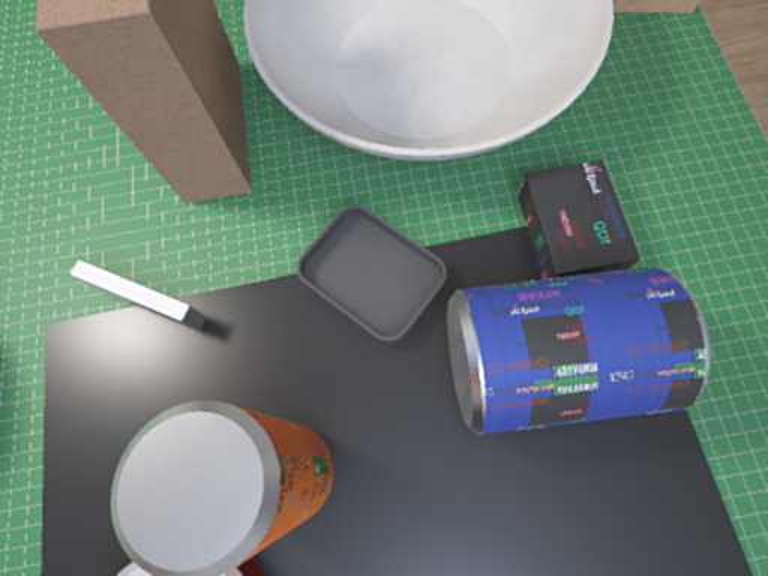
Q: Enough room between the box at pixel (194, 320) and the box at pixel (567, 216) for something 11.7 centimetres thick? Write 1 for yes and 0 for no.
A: 1
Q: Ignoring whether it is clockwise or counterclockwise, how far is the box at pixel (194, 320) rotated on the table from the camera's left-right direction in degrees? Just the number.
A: 22
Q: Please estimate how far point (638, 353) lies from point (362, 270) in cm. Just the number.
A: 16.2
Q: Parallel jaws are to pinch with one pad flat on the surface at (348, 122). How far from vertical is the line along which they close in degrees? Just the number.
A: 41
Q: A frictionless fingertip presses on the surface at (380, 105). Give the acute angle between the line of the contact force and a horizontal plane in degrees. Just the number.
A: 90
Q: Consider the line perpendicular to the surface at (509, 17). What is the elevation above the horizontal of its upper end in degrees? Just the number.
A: 50
